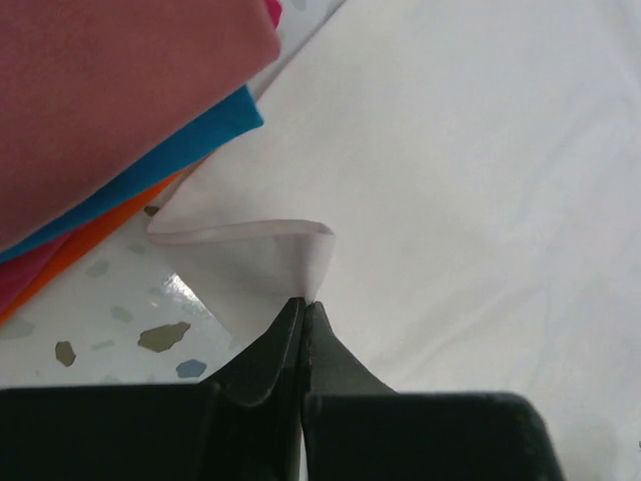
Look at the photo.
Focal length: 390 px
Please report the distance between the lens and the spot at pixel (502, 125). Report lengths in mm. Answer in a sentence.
The z-distance from the camera to the spot at pixel (502, 125) is 248 mm.
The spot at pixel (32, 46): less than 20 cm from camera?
yep
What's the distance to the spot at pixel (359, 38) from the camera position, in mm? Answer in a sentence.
The z-distance from the camera to the spot at pixel (359, 38) is 202 mm.
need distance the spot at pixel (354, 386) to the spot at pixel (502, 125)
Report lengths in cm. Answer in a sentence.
The straight-line distance between the spot at pixel (354, 386) and the spot at pixel (502, 125) is 22.9 cm.
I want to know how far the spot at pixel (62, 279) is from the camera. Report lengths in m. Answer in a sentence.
The estimated depth of the spot at pixel (62, 279) from the camera is 0.181 m.
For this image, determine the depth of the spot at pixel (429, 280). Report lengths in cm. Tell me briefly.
The depth of the spot at pixel (429, 280) is 25.9 cm.
